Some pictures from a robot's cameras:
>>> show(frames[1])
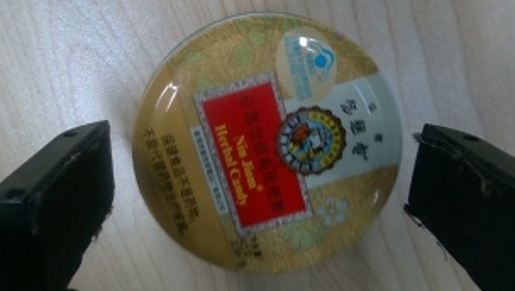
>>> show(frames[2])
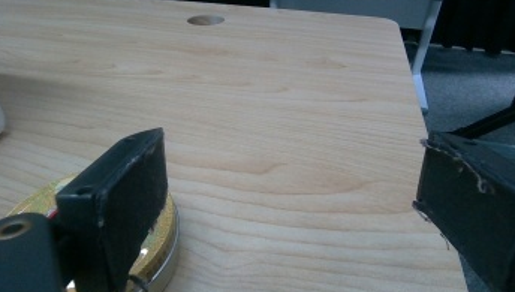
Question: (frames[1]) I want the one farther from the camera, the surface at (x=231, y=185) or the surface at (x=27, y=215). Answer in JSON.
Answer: {"answer": "surface at (x=231, y=185)"}

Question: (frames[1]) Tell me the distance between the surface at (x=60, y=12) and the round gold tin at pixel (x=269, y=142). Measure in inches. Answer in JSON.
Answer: {"answer_in": 2.9}

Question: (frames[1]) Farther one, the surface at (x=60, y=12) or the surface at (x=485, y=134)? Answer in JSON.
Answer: {"answer": "surface at (x=485, y=134)"}

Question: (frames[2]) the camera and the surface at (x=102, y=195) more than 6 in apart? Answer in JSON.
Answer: {"answer": false}

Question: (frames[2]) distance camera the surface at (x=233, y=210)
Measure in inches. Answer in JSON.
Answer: {"answer_in": 6.7}

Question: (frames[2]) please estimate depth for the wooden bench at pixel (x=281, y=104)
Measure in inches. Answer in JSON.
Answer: {"answer_in": 10.1}

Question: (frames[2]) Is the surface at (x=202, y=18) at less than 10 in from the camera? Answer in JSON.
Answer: {"answer": false}

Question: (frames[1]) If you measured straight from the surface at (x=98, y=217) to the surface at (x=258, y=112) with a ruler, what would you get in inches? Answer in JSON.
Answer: {"answer_in": 1.8}

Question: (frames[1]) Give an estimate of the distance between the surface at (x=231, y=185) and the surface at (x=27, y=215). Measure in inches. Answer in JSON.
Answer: {"answer_in": 2.0}

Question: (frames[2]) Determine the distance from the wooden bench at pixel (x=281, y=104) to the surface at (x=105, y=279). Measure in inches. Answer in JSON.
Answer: {"answer_in": 8.1}

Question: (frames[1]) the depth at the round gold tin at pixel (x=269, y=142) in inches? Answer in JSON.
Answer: {"answer_in": 3.8}

